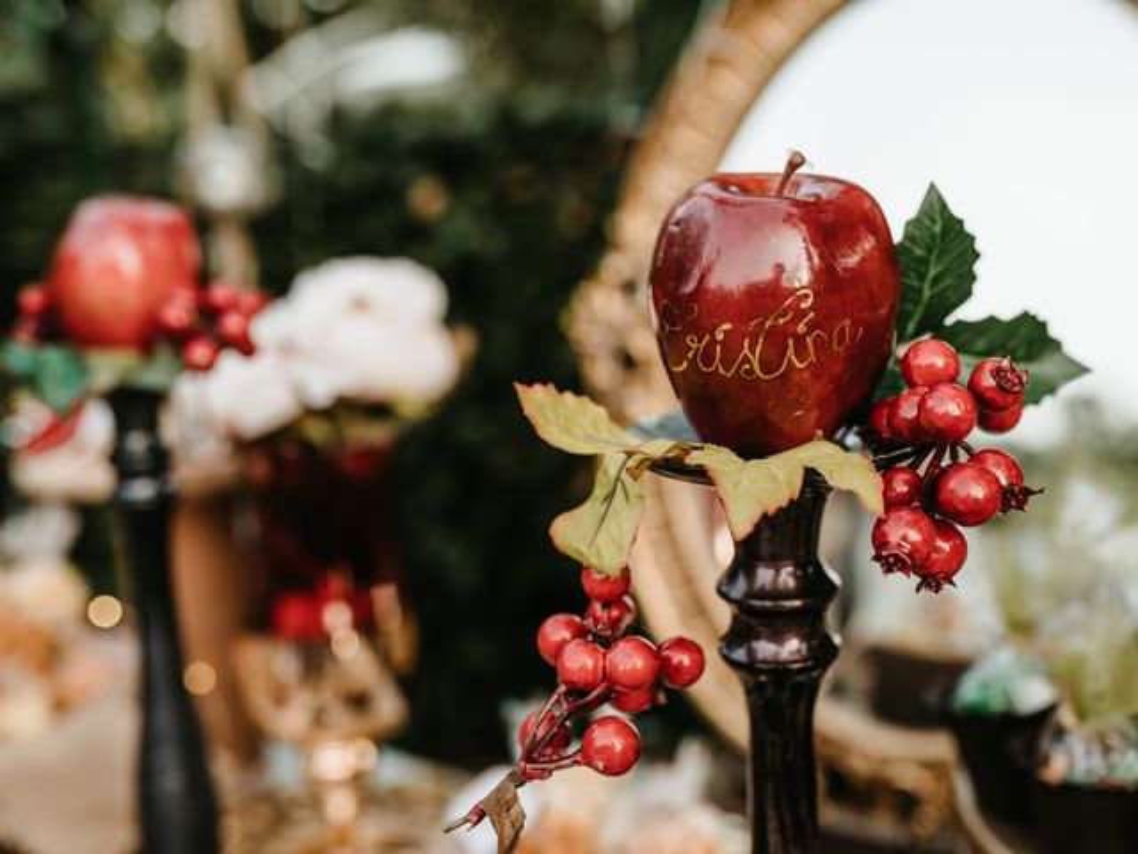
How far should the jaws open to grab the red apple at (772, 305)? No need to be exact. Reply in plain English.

That'd be about 73mm.

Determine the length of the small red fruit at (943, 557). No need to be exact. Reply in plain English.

Approximately 20mm.

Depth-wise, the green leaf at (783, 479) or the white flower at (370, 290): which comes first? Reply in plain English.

That's the green leaf.

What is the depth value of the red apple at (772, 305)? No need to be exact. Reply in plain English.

It's roughly 488mm from the lens.

